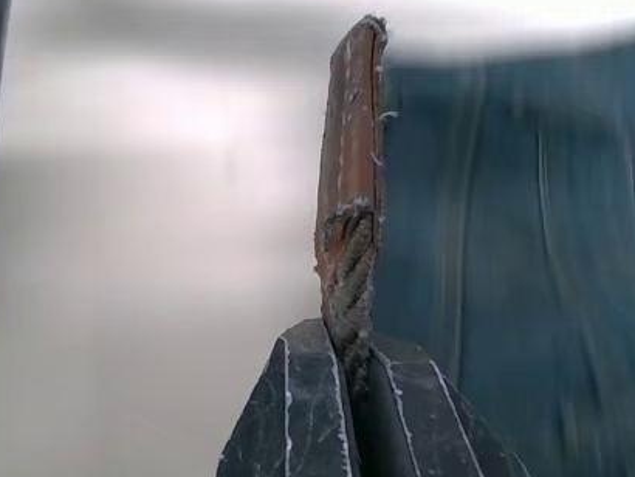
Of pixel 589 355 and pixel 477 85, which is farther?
pixel 477 85

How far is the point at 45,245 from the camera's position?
0.847ft

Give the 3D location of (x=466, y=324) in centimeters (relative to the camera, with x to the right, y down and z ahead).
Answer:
(5.6, 3.3, 22.9)

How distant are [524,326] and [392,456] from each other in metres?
0.178

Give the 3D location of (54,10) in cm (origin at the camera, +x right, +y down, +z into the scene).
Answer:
(-15.4, -13.4, 36.2)

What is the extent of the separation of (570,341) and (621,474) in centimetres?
4.9

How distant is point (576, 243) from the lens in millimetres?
253

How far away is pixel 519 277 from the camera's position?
0.794 ft

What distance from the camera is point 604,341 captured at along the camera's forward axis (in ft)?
0.738

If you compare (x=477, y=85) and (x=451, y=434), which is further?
(x=477, y=85)

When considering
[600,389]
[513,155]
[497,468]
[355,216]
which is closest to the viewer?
[497,468]

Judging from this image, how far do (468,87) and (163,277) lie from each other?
0.573 ft

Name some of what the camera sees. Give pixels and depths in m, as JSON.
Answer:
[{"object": "braided belt", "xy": [347, 242], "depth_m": 0.085}]

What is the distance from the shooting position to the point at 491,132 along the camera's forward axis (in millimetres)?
288

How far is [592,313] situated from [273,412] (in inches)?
7.83

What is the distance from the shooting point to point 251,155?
0.295 metres

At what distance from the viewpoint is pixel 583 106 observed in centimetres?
30.1

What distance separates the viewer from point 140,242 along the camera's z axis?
0.859 ft
